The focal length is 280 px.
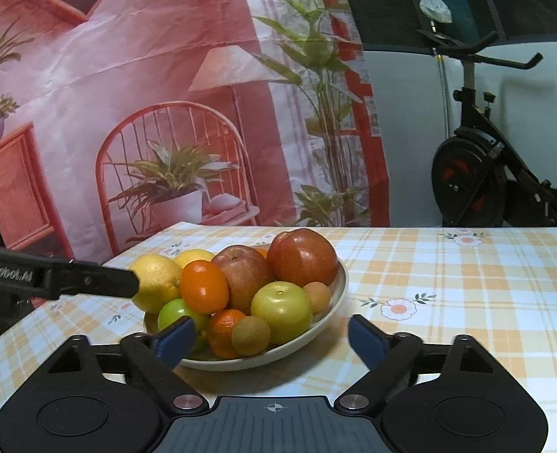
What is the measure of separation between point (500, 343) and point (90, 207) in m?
0.80

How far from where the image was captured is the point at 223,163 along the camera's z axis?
73.6cm

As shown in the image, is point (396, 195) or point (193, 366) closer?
point (193, 366)

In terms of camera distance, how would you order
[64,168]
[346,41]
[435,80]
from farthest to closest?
[435,80] → [346,41] → [64,168]

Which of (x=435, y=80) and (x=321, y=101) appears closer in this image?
(x=321, y=101)

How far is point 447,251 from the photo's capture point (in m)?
0.28

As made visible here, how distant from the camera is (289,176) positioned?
826 mm

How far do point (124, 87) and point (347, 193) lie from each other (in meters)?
0.74

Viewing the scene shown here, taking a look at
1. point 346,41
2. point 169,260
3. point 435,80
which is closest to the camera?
point 169,260

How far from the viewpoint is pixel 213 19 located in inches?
24.32

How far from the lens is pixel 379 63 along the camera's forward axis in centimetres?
118.5

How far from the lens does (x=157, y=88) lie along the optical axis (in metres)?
0.61

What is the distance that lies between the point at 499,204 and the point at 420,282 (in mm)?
1011

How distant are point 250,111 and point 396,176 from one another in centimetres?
95.0

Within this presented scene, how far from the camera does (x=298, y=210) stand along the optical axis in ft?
2.83

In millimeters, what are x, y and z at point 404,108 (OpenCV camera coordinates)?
(643, -622, 1264)

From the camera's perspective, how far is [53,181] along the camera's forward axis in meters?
0.54

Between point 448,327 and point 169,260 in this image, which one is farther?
point 169,260

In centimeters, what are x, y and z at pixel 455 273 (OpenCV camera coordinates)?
(17.9, 4.3, 24.2)

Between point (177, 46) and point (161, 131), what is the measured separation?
9.56 inches

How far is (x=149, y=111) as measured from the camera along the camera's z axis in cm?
61.8

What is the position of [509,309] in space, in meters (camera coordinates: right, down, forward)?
(0.194, 0.063, 0.169)

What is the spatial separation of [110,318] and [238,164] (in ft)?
1.80
